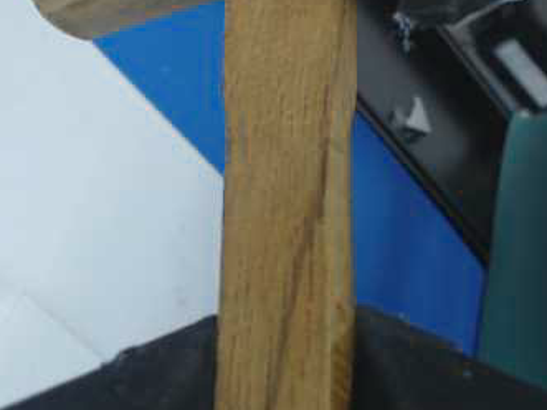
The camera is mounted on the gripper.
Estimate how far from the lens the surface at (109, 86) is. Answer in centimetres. 47.1
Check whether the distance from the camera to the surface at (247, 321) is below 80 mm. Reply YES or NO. NO.
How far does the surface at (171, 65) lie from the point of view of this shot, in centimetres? 51.5
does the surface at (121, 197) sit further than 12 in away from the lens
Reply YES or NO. YES.
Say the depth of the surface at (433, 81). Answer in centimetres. 69.1
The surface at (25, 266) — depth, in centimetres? 39.0
